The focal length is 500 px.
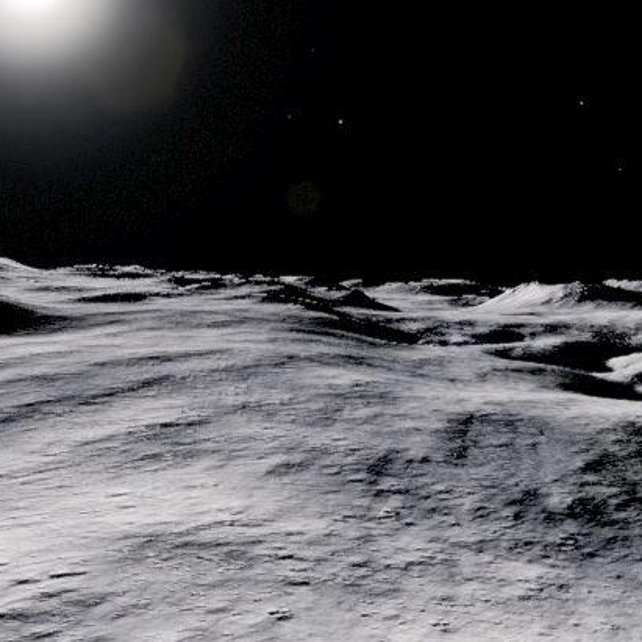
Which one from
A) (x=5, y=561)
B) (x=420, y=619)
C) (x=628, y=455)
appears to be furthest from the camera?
(x=628, y=455)

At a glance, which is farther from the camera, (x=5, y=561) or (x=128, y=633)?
(x=5, y=561)

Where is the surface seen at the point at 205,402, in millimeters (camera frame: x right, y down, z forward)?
(-13354, 9471, 63674)

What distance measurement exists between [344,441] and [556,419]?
86.8ft

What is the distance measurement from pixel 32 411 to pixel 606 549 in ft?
194

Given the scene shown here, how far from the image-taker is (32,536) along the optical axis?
95.4 ft

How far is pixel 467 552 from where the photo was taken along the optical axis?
30.0 m

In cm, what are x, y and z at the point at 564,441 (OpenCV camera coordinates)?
(2484, 1215, 4991)

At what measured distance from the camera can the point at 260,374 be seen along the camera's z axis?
7811 centimetres

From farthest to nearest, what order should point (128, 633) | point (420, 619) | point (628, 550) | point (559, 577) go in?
point (628, 550) → point (559, 577) → point (420, 619) → point (128, 633)

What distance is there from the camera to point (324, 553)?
27.6 metres

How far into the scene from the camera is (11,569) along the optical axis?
24.9m

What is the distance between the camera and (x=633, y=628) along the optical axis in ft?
76.8

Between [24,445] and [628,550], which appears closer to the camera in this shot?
[628,550]

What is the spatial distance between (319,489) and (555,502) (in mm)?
17458

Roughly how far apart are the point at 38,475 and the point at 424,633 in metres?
33.8

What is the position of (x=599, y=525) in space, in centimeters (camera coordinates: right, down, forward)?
(1911, 1390, 3409)

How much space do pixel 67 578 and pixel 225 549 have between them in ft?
22.2

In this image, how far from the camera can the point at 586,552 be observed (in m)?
30.9

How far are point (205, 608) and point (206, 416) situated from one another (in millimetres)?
36837

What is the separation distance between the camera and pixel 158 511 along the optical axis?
32.7 metres

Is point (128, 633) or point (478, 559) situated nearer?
point (128, 633)

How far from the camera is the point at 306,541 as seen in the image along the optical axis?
29.0 m
